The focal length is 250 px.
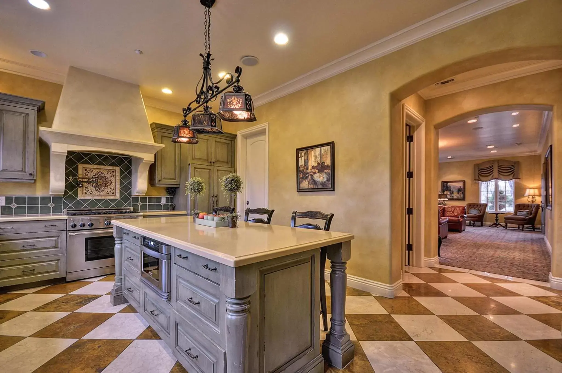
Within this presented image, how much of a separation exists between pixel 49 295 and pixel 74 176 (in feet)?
5.74

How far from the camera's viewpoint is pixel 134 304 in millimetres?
2305

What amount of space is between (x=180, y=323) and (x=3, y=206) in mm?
3583

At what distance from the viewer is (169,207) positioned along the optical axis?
4.78 m

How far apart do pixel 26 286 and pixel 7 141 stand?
6.02 feet

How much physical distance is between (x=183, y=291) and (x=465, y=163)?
1314cm

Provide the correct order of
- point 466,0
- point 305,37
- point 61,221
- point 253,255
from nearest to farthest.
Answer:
point 253,255 < point 466,0 < point 305,37 < point 61,221

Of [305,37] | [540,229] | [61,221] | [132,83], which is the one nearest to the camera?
[305,37]

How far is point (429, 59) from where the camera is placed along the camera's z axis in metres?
2.58

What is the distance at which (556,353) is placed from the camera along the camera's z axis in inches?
71.2

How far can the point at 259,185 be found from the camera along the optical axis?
4.70 meters

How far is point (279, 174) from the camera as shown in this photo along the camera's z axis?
4.18 meters

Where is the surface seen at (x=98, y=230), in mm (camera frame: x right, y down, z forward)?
(-2579, 627, 3537)

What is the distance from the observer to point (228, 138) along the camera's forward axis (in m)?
5.20

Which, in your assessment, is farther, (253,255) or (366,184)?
(366,184)

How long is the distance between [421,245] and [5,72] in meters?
6.52

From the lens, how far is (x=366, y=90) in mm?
3072

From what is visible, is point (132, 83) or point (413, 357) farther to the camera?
point (132, 83)

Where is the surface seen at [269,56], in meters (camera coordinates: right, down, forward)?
(-0.15, -1.66, 3.20)

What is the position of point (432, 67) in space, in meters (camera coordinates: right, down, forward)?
(1.54, -1.21, 2.55)

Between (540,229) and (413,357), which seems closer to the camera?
(413,357)

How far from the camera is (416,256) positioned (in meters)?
4.01

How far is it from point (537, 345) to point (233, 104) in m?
2.93
